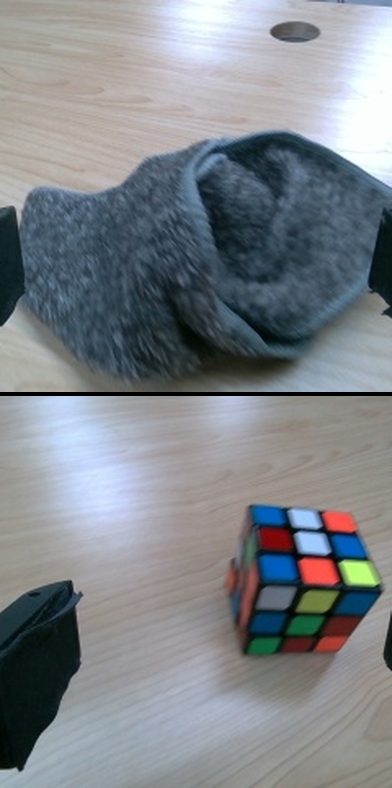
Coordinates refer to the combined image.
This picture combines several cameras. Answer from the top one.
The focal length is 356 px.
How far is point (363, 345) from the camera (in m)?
0.16
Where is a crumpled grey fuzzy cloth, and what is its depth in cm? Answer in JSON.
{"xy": [205, 245], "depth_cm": 13.7}
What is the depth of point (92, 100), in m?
0.32
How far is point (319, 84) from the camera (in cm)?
29.9
